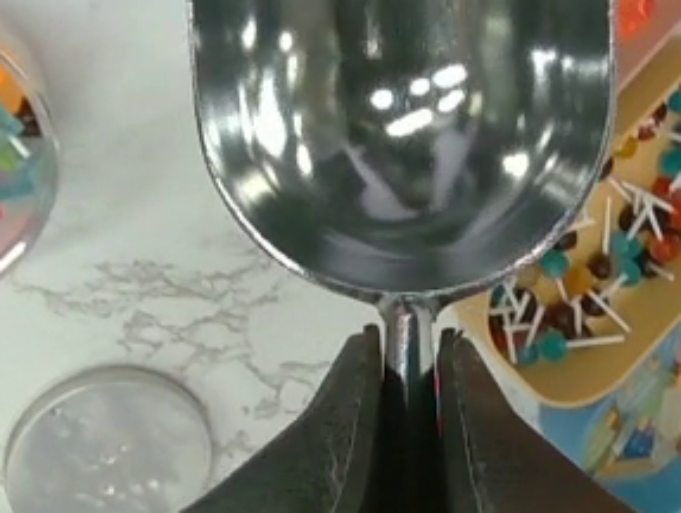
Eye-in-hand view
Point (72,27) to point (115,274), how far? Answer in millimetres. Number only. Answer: 100
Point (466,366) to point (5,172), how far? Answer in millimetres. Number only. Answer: 236
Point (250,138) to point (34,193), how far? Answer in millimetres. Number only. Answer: 211
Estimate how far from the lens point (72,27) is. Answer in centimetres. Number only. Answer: 34.9
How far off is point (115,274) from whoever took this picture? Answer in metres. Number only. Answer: 0.387
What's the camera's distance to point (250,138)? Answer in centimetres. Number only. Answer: 13.5
